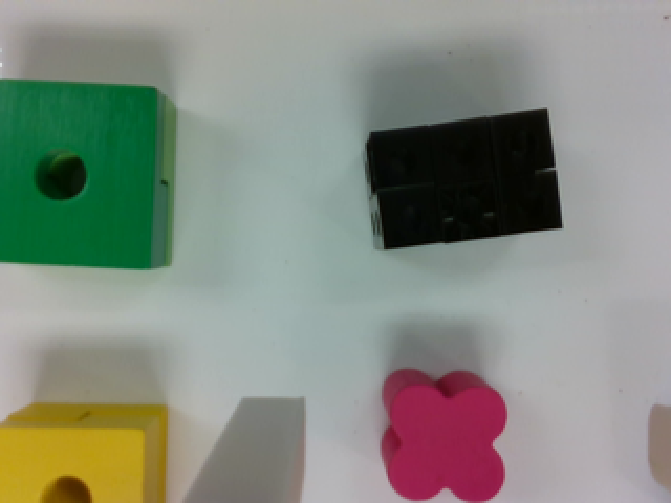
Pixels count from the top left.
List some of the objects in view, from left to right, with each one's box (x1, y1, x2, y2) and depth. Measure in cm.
green wooden block: [0, 80, 176, 268]; 21.1 cm
yellow wooden block: [0, 402, 168, 503]; 21.2 cm
black block: [367, 109, 562, 249]; 20.6 cm
pink flower-shaped block: [382, 369, 507, 501]; 21.9 cm

